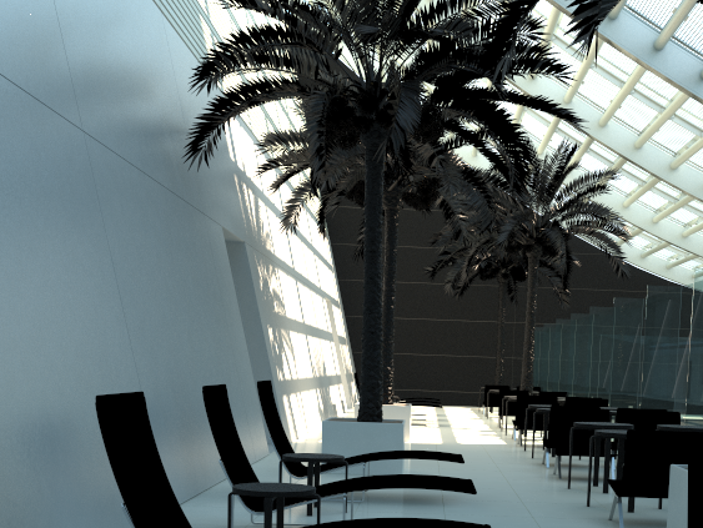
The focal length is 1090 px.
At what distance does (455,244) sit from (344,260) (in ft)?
41.8

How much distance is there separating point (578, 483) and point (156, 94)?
670 cm

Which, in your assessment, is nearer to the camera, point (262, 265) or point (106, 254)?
point (106, 254)

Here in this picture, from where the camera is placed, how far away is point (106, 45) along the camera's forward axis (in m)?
11.5

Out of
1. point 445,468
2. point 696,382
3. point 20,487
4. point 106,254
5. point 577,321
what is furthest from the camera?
point 577,321

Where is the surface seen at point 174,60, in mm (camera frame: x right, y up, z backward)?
(-2246, 2521, -15256)

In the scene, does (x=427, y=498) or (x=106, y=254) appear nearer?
(x=106, y=254)

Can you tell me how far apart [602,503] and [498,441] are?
9335 millimetres

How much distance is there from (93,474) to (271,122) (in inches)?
767

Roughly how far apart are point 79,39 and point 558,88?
1727 centimetres

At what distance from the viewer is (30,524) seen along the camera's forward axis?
6.45 meters

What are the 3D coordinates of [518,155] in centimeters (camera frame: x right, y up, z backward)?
(202, 128, -1356)

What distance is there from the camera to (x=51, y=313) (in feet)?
25.7

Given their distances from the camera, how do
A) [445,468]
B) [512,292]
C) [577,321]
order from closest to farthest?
[445,468] → [577,321] → [512,292]

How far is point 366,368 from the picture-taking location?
13.9 m

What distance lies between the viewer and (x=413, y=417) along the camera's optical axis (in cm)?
2862

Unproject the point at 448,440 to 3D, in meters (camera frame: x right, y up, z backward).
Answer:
(1.79, -3.22, -20.13)

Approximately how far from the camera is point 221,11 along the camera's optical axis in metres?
21.6

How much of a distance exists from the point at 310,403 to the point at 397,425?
926 centimetres

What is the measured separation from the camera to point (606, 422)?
12.6m

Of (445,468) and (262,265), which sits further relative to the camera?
(262,265)

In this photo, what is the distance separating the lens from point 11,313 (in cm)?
708

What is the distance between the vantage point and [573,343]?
24377 mm
